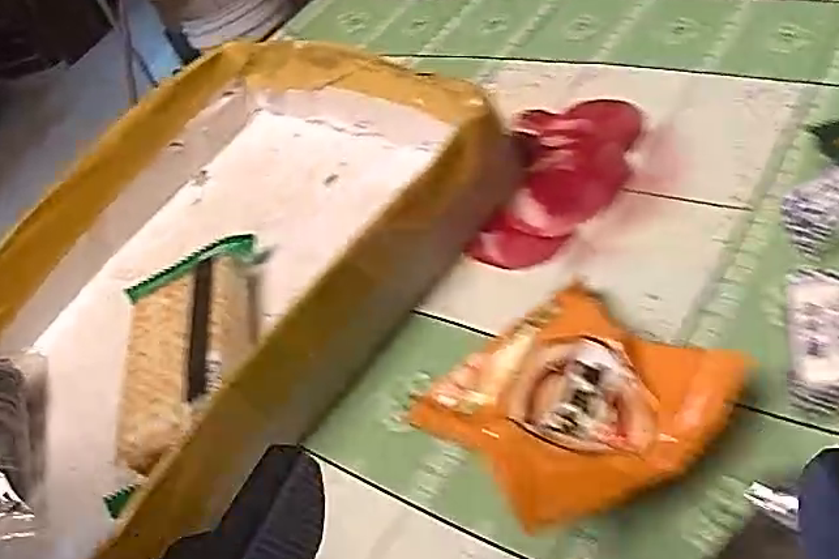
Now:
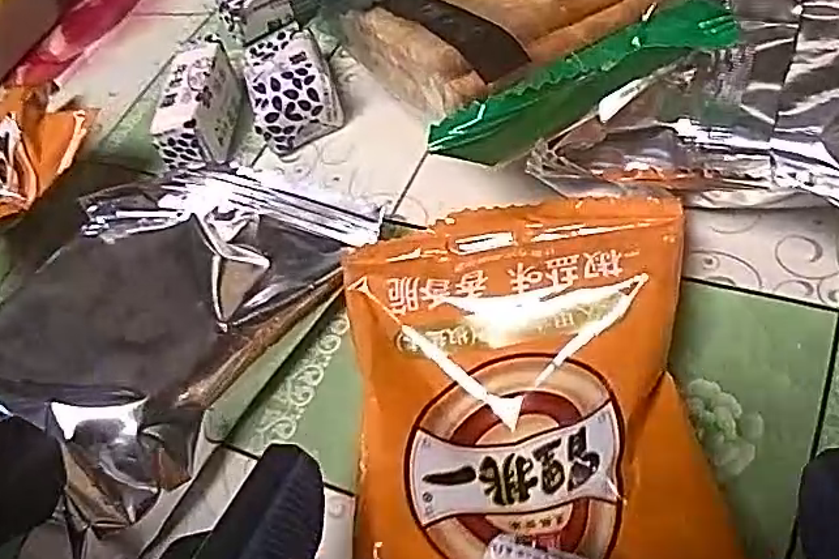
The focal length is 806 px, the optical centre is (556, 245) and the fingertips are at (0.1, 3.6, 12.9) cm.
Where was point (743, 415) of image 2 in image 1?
out of view
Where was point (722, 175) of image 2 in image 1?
out of view
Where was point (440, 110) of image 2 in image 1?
out of view
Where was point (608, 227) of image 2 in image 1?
out of view
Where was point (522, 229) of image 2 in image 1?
out of view
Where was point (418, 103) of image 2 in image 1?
out of view
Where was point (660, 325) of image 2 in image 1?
out of view
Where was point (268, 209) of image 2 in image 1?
out of view
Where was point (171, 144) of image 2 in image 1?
[822, 398]
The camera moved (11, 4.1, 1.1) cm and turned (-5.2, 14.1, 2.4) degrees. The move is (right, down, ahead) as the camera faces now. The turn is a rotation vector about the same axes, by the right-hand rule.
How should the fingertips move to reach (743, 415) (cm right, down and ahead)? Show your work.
Same point in image 1: out of view, so can't triangulate
Depth ≈ 13.2 cm
Right of the camera ≈ 3.2 cm
Down from the camera ≈ 2.9 cm
Offset = (right, down, depth) - fingertips = (3.2, 2.9, 13.2) - (0.1, 3.6, 12.9) = (3.1, -0.7, 0.3) cm
Between the fingers? maybe
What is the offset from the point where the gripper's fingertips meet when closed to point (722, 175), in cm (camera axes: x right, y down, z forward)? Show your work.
Same point in image 1: out of view, so can't triangulate
Depth ≈ 14.2 cm
Right of the camera = (x - centre x) · depth / focal length = (722 - 556) · 14.2 / 806 = 2.9 cm
Down from the camera = (y - centre y) · depth / focal length = (175 - 245) · 14.2 / 806 = -1.2 cm
Offset = (right, down, depth) - fingertips = (2.9, -1.2, 14.2) - (0.1, 3.6, 12.9) = (2.8, -4.8, 1.3) cm
Between the fingers? no
